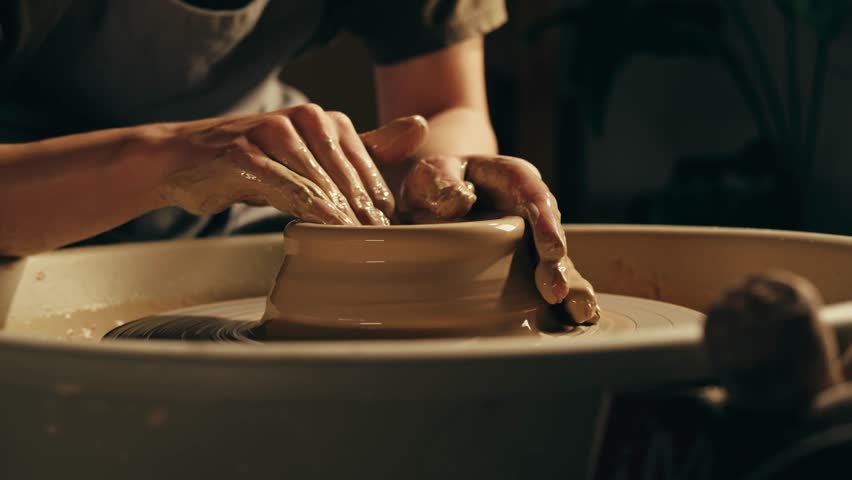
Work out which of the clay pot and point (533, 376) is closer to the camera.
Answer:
Point (533, 376).
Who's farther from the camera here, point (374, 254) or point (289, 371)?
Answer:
Point (374, 254).
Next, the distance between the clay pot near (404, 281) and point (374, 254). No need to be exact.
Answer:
22 mm.
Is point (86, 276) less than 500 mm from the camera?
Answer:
No.
